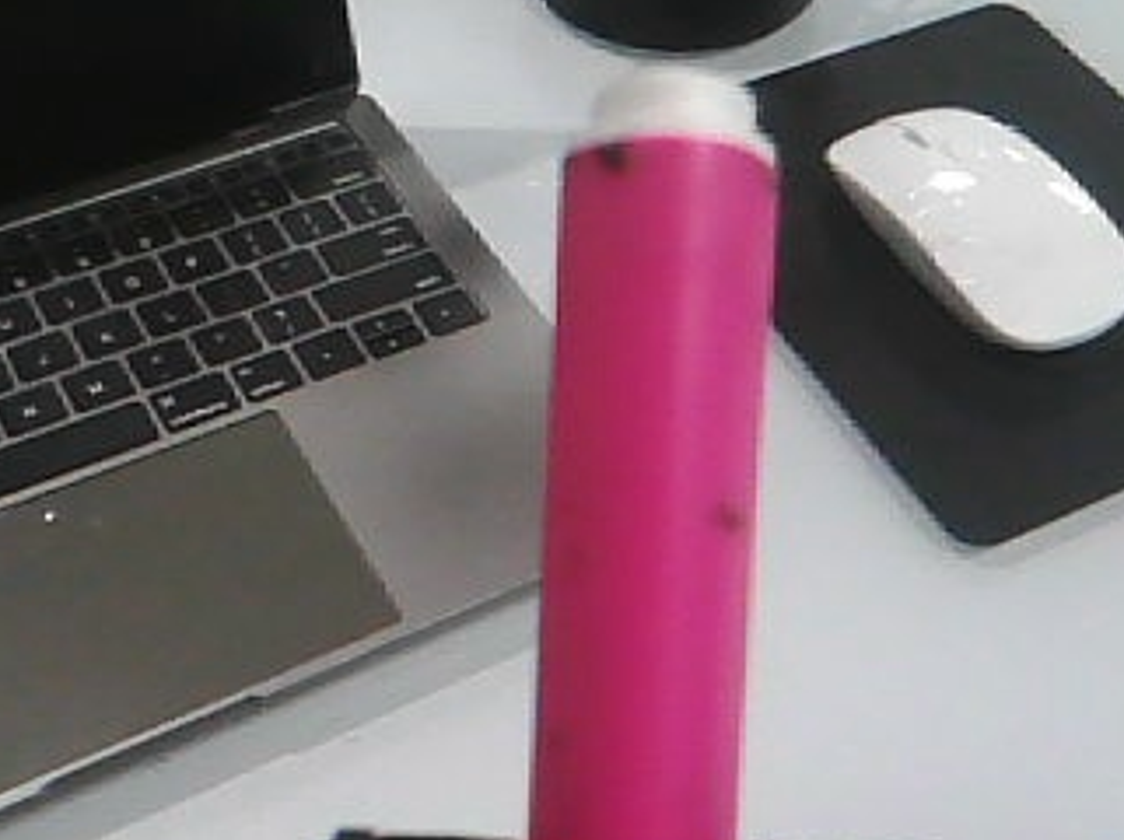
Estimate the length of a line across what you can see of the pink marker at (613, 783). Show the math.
Physical size ≈ 1.4 cm
Endpoints: (535, 779), (737, 790)
Size in the image = √((737 - 535)² + (790 - 779)²) = 202 px
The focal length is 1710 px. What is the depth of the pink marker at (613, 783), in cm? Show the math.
Depth = focal length · physical size / size in the image = 1710 · 1.4 / 202 = 11.9 cm
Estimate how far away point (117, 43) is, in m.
0.518
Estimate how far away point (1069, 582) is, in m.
0.460
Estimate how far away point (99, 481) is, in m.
0.460
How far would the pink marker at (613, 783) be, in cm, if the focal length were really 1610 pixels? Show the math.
Depth = focal length · physical size / size in the image = 1610 · 1.4 / 202 = 11.2 cm
